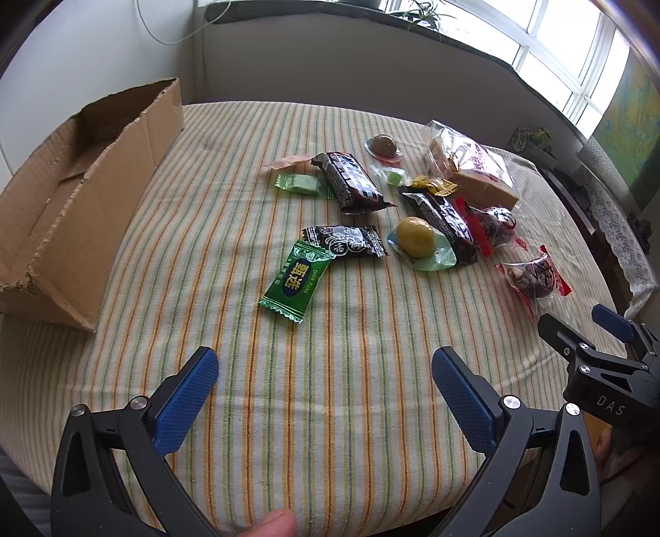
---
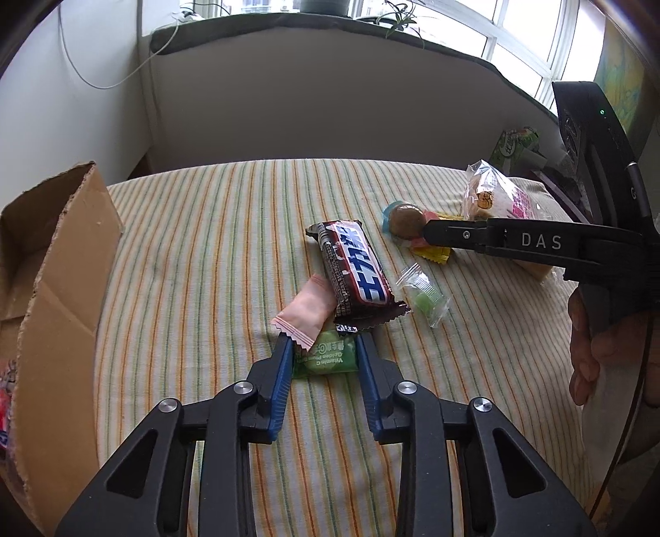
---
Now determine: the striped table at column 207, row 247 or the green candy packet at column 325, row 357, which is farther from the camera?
striped table
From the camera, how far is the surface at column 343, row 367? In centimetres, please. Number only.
11.5
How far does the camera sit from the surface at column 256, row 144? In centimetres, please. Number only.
57.4
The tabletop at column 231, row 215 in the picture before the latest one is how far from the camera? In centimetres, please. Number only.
16.2
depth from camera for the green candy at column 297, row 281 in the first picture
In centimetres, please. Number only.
13.3
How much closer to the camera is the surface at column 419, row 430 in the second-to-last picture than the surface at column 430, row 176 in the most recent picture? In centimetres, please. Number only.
13.9
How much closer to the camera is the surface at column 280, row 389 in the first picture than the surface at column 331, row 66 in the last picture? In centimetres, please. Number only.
32.8
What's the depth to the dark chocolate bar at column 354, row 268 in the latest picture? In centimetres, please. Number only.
13.3
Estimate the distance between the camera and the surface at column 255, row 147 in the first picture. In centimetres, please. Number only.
21.0
